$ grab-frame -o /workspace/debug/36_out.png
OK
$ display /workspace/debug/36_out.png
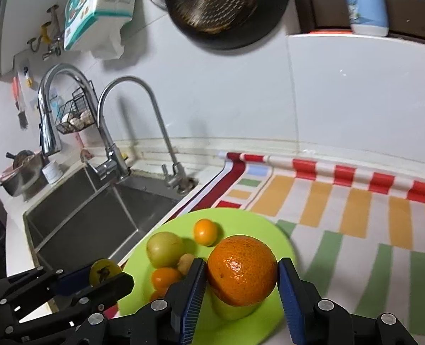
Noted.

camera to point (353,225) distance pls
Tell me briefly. It's roughly 25 cm from the lens.
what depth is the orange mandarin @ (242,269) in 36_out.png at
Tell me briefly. The orange mandarin @ (242,269) in 36_out.png sits about 10 cm away.
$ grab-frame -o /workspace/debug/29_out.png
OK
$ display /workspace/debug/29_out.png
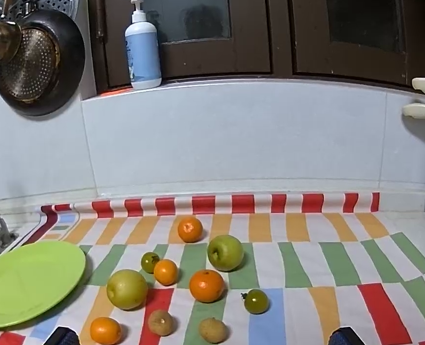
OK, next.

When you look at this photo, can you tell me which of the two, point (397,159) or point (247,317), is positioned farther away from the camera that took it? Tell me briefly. That's point (397,159).
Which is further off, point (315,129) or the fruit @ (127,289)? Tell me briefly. Point (315,129), I'd say.
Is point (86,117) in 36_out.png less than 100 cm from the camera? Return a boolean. true
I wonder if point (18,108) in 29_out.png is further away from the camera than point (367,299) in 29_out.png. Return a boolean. true
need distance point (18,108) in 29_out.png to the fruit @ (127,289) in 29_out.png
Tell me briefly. Around 47 cm, point to point.
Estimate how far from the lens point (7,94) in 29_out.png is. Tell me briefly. The depth is 51 cm.
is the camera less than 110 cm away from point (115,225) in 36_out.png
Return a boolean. true
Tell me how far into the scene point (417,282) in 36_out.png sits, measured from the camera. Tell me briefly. Its depth is about 14 cm.
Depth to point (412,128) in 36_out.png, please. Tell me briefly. The depth is 22 cm.
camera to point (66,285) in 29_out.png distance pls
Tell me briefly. 35 cm or so.
